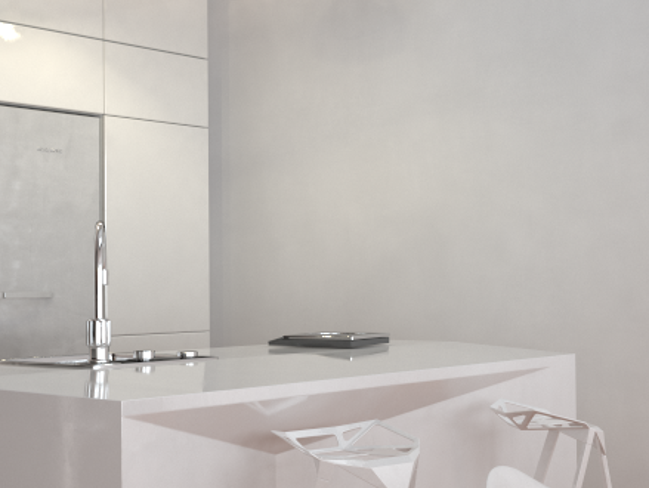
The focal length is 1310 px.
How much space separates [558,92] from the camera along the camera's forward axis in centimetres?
513

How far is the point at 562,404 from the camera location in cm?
444

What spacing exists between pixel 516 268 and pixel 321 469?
2311 mm

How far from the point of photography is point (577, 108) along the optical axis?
5073 mm

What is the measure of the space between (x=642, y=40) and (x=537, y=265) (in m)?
0.94

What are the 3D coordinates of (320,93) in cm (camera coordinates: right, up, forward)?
(-2, 67, 584)

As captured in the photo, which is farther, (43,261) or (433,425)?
(43,261)

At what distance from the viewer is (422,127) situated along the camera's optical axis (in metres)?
5.51

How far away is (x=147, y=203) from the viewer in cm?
558

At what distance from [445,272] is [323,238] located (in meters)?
0.66

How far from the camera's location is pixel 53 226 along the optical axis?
17.0 feet

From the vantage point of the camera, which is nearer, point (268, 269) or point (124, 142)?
point (124, 142)

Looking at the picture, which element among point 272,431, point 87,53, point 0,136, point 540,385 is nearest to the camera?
point 272,431

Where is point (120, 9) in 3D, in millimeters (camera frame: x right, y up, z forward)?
(-857, 984, 5488)

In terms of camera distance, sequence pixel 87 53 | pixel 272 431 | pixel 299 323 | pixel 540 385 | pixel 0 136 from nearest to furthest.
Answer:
pixel 272 431, pixel 540 385, pixel 0 136, pixel 87 53, pixel 299 323

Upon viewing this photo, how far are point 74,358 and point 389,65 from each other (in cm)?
225

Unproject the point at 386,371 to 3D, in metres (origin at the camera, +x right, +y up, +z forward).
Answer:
(0.17, -0.36, 3.66)

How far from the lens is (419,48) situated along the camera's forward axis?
552 centimetres

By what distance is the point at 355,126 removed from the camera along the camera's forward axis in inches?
225

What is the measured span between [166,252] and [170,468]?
274 centimetres

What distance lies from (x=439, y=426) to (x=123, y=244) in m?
2.02

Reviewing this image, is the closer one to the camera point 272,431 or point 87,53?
point 272,431

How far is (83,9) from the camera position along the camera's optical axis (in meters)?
5.32
